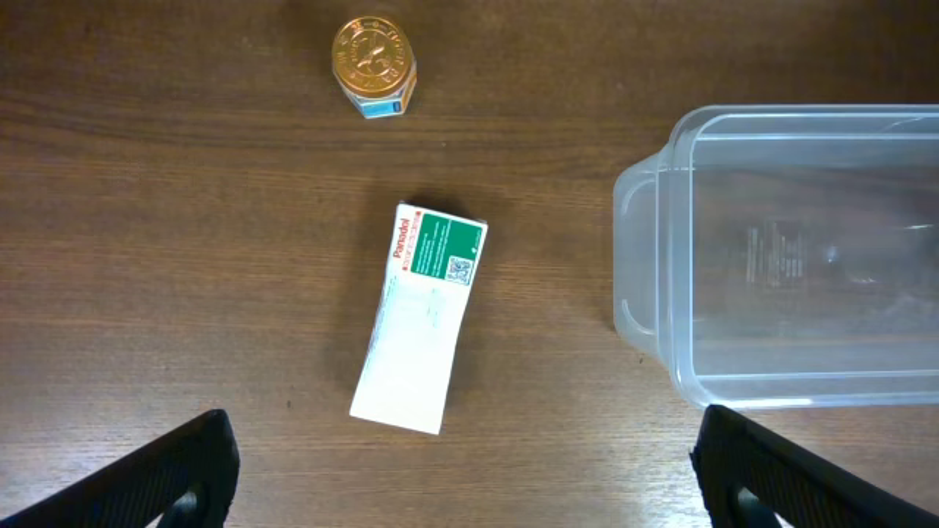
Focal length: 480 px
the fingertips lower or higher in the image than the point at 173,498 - higher
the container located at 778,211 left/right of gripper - right
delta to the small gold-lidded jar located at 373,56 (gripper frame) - left by 4.9 centimeters, up by 6.2 centimeters, forward by 18.7 centimeters
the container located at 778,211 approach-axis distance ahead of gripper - 22.3 centimeters
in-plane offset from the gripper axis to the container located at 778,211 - right by 20.1 centimeters, down by 3.3 centimeters
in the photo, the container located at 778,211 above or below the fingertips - above
